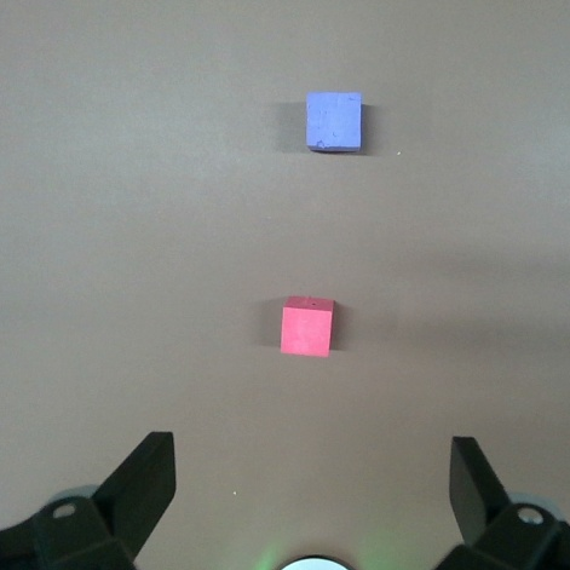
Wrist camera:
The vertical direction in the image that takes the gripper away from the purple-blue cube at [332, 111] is down.
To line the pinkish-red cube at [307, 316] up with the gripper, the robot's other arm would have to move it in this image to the right.
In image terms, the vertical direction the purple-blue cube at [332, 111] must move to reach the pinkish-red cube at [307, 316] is down.
